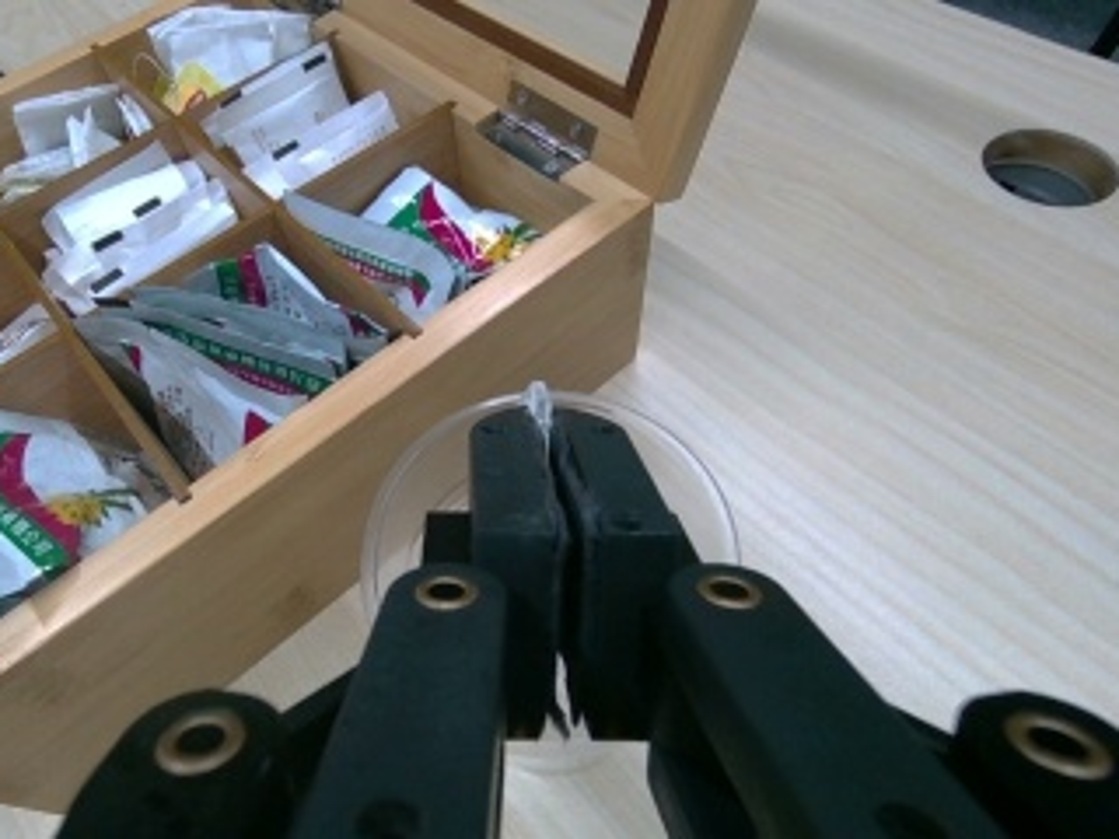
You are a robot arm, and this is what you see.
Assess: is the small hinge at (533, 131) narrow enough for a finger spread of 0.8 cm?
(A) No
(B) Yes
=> (A)
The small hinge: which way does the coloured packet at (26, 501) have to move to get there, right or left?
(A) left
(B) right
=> (B)
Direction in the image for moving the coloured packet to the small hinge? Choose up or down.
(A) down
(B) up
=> (B)
